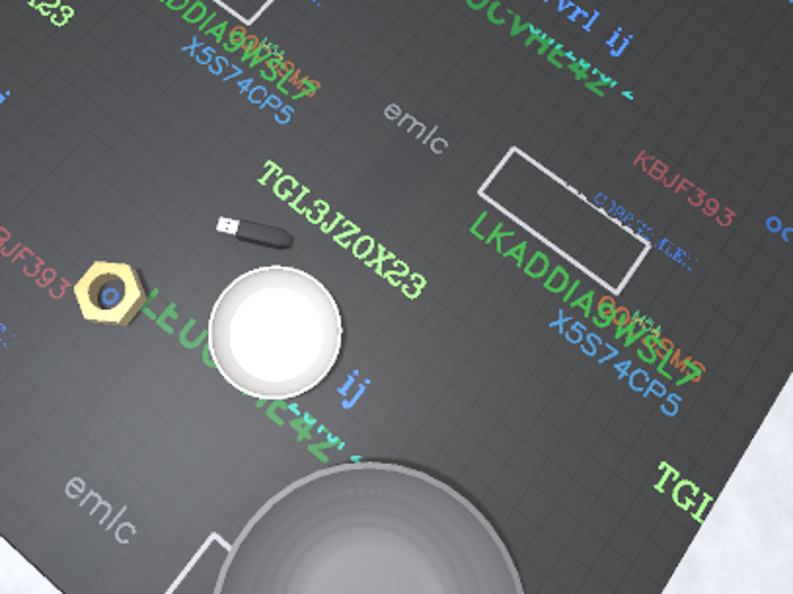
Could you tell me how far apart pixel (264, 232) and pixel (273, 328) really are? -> Roughly 5.5 cm.
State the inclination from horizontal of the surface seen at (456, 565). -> Roughly 36°.
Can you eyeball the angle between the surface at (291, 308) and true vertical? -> Roughly 90°.
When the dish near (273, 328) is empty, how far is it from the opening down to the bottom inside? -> Roughly 1.2 cm.
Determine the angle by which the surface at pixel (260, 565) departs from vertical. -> Roughly 47°.
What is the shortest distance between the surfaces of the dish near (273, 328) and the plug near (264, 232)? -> Roughly 1.4 cm.
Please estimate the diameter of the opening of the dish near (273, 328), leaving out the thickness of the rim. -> Roughly 7.0 cm.
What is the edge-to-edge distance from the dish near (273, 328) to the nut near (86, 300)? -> Roughly 4.0 cm.
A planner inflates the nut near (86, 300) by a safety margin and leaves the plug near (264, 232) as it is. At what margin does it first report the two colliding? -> Roughly 5.2 cm.
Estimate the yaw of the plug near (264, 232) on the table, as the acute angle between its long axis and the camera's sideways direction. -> Roughly 12°.
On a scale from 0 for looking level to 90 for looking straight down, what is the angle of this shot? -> Roughly 78°.
